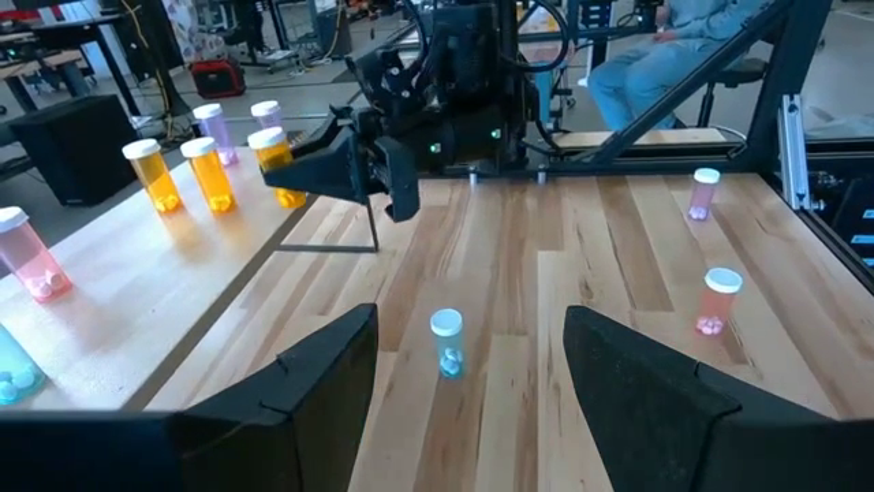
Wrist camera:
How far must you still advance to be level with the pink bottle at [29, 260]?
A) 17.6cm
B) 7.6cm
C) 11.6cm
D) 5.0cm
A
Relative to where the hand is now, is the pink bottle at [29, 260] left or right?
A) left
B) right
A
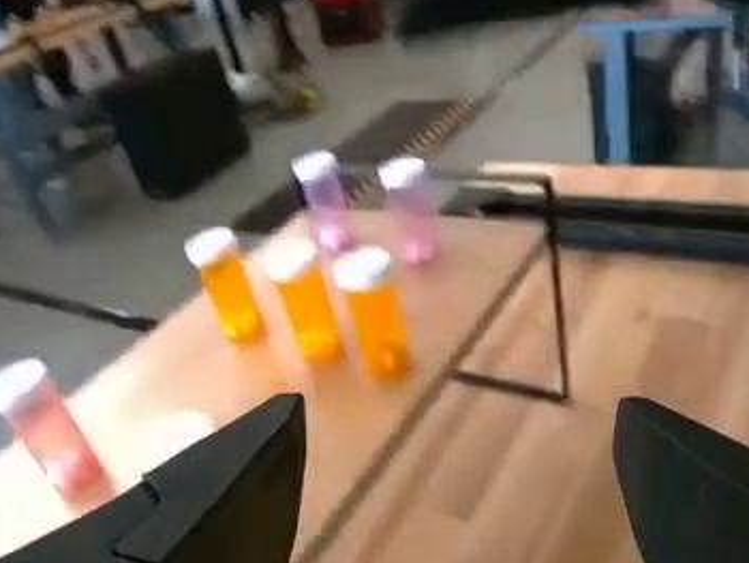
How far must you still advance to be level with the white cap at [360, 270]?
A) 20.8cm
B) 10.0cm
A
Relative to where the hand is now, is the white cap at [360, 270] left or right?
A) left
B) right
A
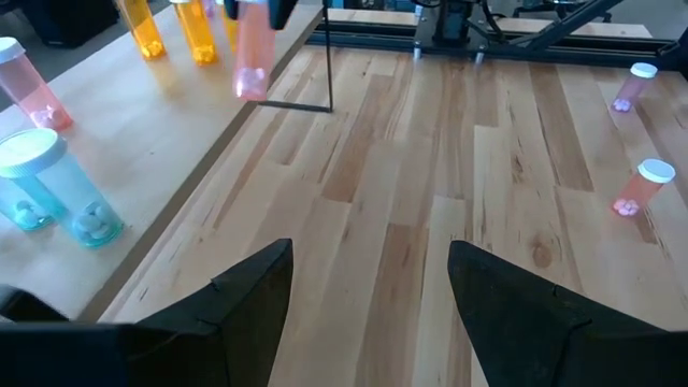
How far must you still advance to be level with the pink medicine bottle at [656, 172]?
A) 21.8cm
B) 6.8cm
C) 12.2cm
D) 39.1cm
A
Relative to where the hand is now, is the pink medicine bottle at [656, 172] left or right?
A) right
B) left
A
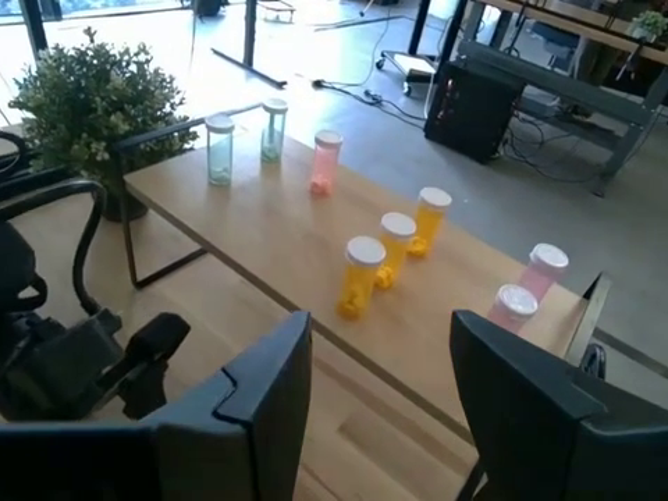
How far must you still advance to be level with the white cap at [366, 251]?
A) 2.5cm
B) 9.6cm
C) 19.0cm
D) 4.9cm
C
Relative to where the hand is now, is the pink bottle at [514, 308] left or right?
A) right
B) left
A
